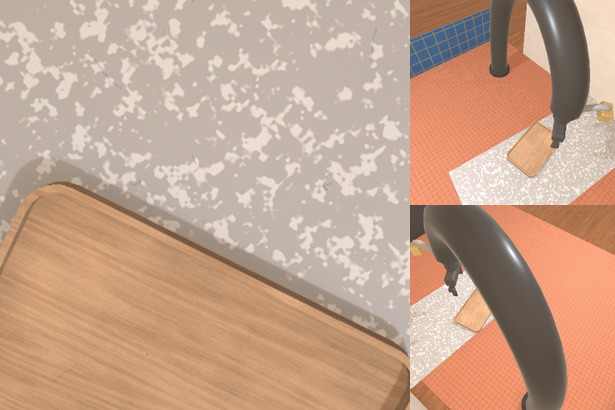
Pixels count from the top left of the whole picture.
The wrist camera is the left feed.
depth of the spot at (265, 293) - 28.0cm.
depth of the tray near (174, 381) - 28.6cm.
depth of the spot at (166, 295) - 28.1cm.
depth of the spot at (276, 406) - 28.6cm.
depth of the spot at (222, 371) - 28.4cm.
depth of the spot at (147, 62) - 27.1cm.
